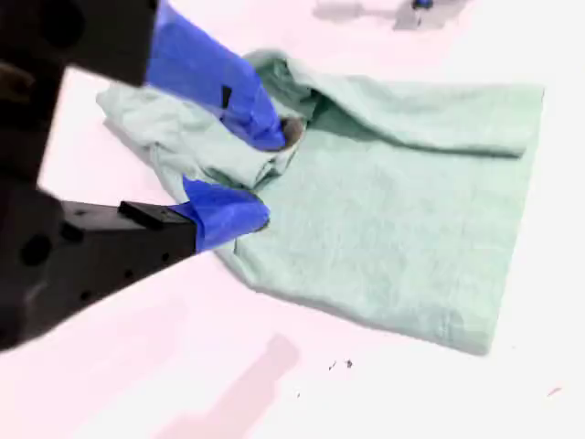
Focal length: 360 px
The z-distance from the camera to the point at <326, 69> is 35.4 centimeters.
